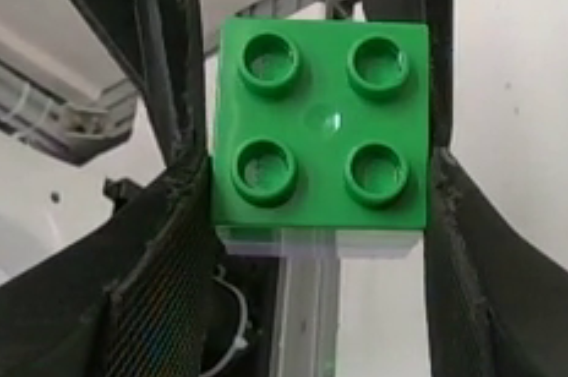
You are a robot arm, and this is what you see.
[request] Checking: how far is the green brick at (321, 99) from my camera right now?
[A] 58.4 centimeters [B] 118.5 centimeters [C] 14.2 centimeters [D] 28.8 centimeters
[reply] C
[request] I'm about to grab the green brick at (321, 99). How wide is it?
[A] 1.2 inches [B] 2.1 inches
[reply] A
